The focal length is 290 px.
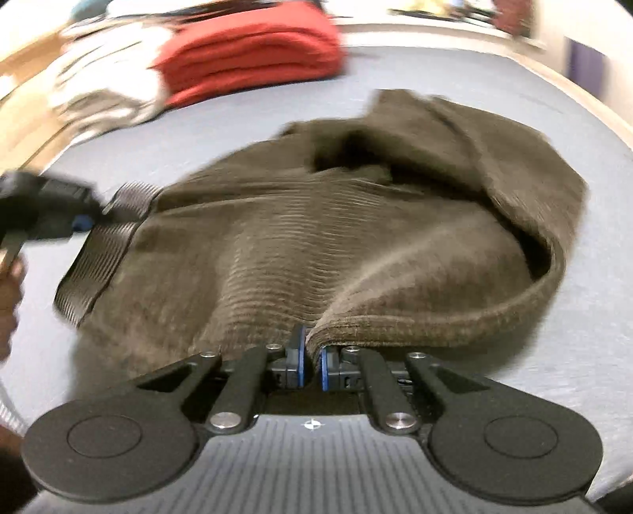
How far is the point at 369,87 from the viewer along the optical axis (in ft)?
2.166

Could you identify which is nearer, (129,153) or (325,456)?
(325,456)

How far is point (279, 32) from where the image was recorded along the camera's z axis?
61.7 cm

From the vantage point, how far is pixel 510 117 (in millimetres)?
503

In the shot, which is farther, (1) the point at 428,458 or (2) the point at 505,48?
(2) the point at 505,48

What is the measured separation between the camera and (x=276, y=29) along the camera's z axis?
24.05 inches

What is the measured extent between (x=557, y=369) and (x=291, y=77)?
2.960 feet

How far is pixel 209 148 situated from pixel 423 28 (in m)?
1.178

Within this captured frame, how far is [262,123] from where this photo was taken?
58.4 cm

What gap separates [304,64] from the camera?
71.3 cm

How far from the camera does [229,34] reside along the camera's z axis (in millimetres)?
614

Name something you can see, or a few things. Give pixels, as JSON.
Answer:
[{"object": "waistband", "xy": [103, 248]}, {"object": "pants", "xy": [316, 245]}]

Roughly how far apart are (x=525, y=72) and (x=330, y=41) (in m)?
0.848

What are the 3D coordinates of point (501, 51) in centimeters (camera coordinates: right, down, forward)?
(90.4, -103.4, 93.3)

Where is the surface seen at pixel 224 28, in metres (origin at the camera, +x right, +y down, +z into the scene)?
(-0.251, -0.660, 0.603)

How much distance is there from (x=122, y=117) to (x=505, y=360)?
120.5 centimetres

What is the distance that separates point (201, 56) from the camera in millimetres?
668

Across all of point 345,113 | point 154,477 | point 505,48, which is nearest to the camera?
point 154,477
